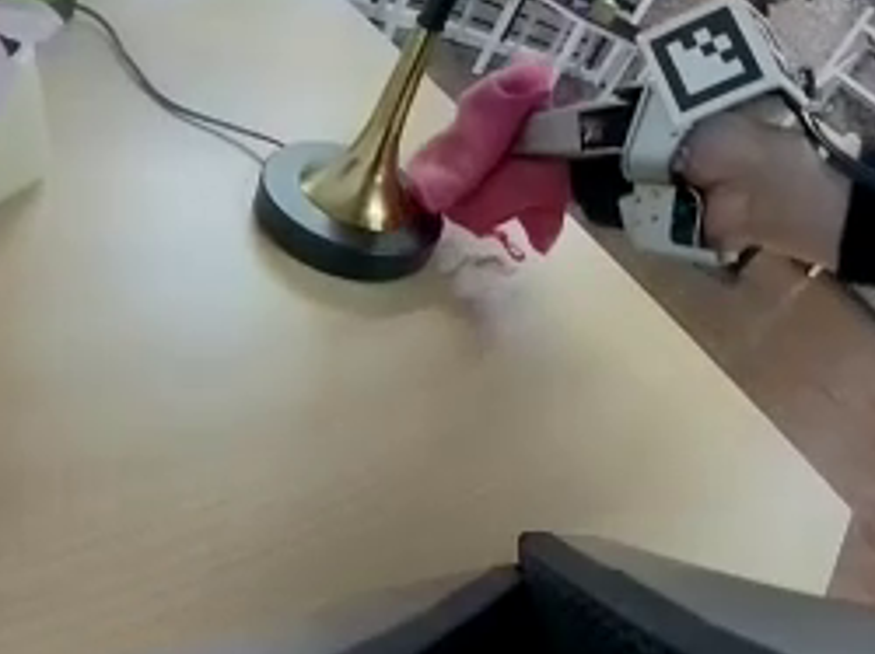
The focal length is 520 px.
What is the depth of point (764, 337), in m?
2.69
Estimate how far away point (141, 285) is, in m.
0.23
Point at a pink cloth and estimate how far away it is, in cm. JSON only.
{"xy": [467, 176], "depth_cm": 36.9}
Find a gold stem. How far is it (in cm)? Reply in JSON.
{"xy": [358, 187], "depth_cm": 32.9}
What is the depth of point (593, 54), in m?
4.28
